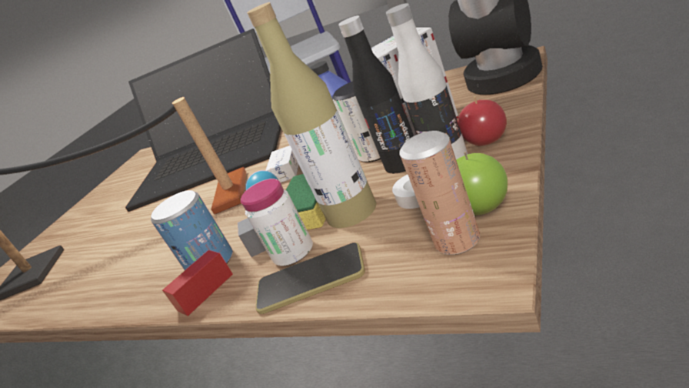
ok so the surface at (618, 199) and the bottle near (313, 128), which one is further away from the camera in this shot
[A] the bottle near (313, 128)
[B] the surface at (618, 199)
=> [B] the surface at (618, 199)
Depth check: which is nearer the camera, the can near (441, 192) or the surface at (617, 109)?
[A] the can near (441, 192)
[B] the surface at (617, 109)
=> [A] the can near (441, 192)
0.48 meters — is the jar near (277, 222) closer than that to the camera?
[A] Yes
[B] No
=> [B] No
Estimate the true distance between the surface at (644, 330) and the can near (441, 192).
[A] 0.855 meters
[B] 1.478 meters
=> [A] 0.855 meters
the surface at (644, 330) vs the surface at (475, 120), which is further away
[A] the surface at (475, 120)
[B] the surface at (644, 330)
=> [B] the surface at (644, 330)
